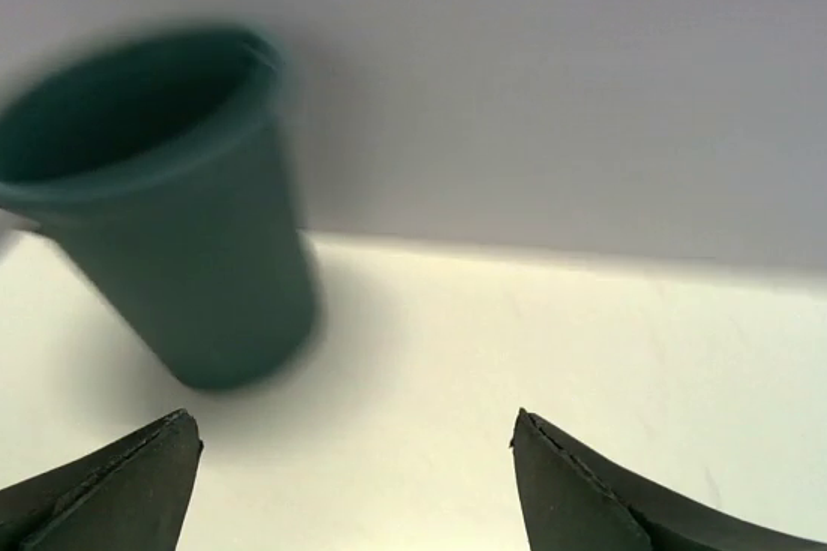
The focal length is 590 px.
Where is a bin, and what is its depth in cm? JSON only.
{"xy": [155, 188], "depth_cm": 34.4}
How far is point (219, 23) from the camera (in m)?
0.499
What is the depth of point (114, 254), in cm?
39.0
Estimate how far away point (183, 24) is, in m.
0.512
